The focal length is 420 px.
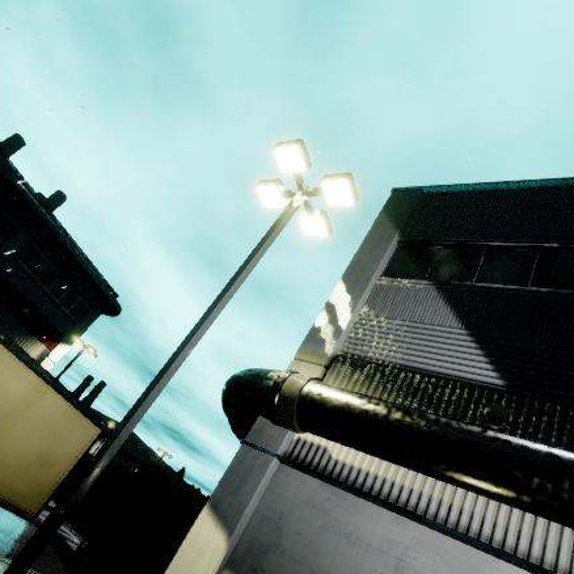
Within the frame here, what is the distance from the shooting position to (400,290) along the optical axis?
38.5 ft

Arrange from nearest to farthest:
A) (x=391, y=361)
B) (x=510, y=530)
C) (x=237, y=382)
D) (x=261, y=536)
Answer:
(x=510, y=530), (x=261, y=536), (x=237, y=382), (x=391, y=361)

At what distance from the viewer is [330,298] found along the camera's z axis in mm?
12075

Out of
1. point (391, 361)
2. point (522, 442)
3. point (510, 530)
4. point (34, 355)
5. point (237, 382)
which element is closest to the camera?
point (522, 442)

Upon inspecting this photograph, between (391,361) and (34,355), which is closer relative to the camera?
(391,361)

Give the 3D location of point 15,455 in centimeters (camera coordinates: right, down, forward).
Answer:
(-630, 392, 877)

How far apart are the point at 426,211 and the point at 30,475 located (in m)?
13.3

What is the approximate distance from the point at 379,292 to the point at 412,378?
2.98 meters

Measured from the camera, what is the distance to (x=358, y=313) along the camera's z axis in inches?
453

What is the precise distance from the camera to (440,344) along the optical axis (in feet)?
33.0

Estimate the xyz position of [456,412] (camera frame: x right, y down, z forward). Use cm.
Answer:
(333, 254, 871)

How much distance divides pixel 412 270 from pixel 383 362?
335 cm

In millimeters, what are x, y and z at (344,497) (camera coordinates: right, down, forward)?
(1073, 4094, 8051)

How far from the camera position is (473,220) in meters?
12.9

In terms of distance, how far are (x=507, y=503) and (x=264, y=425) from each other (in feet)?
16.1

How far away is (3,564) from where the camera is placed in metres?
8.54

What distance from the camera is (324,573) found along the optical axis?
716 cm

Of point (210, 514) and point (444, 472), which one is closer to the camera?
point (444, 472)

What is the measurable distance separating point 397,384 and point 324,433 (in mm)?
2490

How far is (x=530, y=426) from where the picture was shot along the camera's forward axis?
811 centimetres

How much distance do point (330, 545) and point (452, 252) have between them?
8.33 metres

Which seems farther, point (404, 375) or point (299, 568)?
point (404, 375)

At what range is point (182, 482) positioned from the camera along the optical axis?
68.9 m
